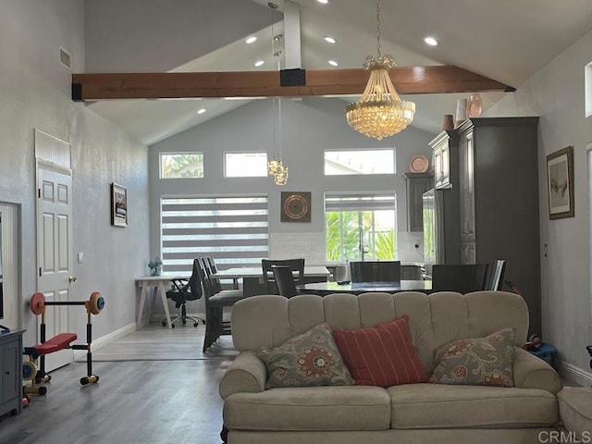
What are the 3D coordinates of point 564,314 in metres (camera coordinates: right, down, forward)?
(2.35, 0.81, 5.59)

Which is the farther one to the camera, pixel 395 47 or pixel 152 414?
pixel 395 47

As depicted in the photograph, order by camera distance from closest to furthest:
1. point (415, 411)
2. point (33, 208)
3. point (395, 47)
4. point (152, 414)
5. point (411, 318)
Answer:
point (415, 411) < point (411, 318) < point (152, 414) < point (33, 208) < point (395, 47)

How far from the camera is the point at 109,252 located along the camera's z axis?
8.45m

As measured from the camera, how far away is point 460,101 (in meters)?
7.79

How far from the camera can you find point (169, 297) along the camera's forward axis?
9859mm

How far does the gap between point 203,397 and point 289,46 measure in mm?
4222

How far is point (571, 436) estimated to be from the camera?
112 inches

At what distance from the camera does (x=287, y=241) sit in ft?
36.2

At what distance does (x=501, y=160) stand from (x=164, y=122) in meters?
5.52

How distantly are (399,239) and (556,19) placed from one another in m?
6.33

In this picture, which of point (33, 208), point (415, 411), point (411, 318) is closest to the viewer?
point (415, 411)

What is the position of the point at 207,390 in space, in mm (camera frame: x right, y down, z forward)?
(-742, 1418, 5371)

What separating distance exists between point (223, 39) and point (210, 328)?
3483mm

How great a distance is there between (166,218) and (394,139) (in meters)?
4.18

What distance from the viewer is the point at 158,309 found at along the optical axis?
10906 mm

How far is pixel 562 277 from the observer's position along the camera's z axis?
5.63 m

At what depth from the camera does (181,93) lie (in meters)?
7.19

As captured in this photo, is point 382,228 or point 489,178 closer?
point 489,178

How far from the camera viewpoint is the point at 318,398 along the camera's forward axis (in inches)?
122

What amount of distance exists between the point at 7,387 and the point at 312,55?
258 inches

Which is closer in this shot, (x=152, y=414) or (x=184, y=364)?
(x=152, y=414)

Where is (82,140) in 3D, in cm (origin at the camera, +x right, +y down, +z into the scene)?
(-248, -95, 744)
